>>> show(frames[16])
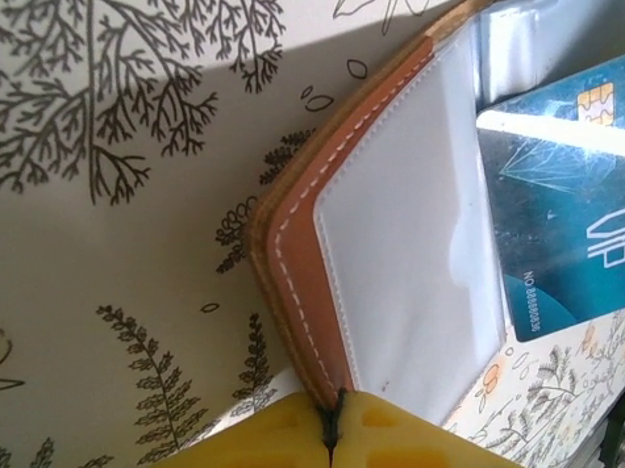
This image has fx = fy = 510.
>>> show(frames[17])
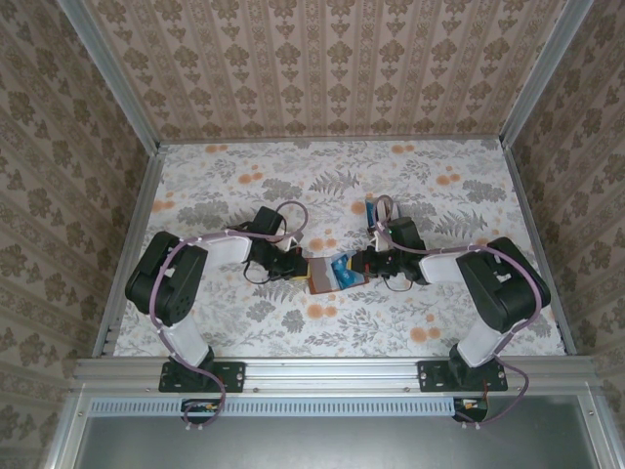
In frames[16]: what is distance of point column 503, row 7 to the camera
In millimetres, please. approximately 104 mm
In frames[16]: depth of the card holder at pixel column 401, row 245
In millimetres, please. approximately 101 mm
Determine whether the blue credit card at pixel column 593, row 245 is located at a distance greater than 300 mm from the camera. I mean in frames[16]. no
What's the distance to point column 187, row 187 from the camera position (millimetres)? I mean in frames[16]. approximately 77 mm
